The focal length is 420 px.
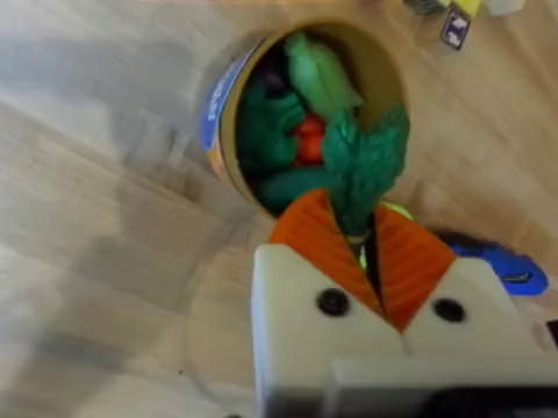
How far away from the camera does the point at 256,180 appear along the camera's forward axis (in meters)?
0.332

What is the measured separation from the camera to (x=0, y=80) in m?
0.289

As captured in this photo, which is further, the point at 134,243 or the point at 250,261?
the point at 250,261

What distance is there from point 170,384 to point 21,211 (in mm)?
198

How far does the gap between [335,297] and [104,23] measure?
303 mm

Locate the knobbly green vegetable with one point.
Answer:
(364, 157)

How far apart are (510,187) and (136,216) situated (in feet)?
1.551

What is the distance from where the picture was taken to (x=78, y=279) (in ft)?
1.076

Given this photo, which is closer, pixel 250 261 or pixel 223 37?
pixel 223 37

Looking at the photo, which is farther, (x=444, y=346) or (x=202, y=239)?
(x=202, y=239)

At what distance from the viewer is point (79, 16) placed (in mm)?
310

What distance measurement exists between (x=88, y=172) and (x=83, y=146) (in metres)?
0.020

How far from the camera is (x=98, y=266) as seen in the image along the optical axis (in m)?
0.335

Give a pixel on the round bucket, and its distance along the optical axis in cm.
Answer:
(224, 116), 28.0 cm

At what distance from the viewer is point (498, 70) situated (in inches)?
21.03

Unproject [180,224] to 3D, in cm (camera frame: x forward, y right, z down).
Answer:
(36.5, -8.6, 1.4)

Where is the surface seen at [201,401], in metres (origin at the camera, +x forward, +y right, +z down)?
(0.392, -0.073, 0.181)

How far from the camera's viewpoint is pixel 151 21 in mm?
336

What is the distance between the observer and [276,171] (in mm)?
329
